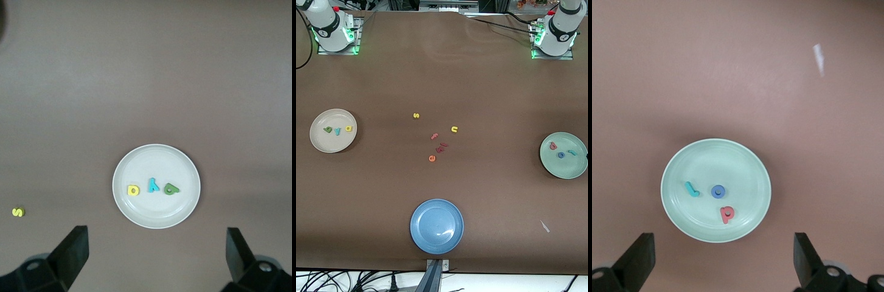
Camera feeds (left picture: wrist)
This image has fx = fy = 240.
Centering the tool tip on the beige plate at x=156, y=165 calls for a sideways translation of 3 cm to the left.
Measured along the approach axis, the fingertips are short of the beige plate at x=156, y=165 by 38 cm.
